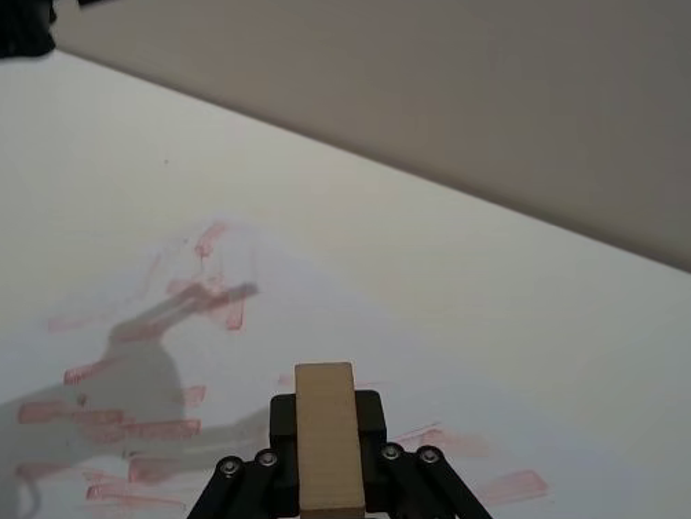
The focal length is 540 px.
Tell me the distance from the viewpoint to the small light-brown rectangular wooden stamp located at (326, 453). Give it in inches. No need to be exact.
6 inches

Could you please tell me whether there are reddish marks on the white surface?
Yes, there are several reddish marks on it.

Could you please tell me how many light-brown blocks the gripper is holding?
Just one.

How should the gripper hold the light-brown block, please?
Firmly, by its two opposite sides.

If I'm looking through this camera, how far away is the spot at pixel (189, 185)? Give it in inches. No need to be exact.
16 inches

